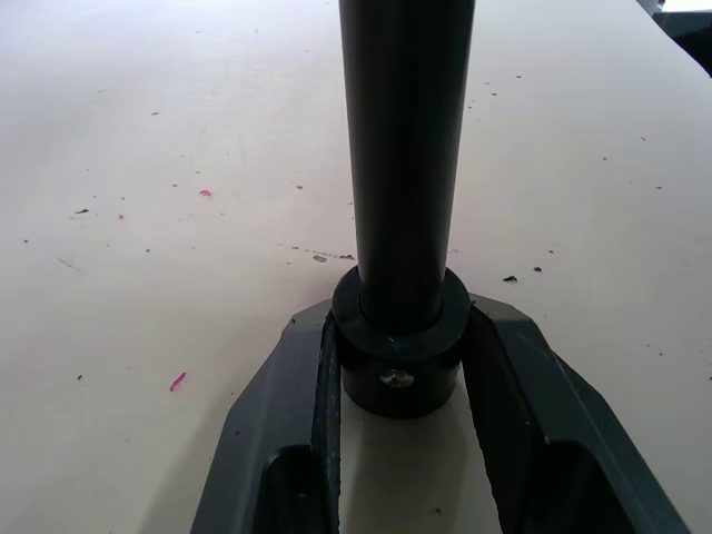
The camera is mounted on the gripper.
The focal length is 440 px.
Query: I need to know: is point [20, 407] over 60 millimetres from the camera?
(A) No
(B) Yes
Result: (B)
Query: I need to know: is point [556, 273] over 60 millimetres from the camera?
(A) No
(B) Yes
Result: (B)
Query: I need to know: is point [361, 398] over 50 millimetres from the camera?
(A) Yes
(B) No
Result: (A)
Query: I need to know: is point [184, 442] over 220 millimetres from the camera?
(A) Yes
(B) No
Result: (B)
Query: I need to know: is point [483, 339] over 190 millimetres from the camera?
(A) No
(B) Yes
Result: (A)
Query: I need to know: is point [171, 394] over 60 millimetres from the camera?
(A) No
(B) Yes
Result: (B)
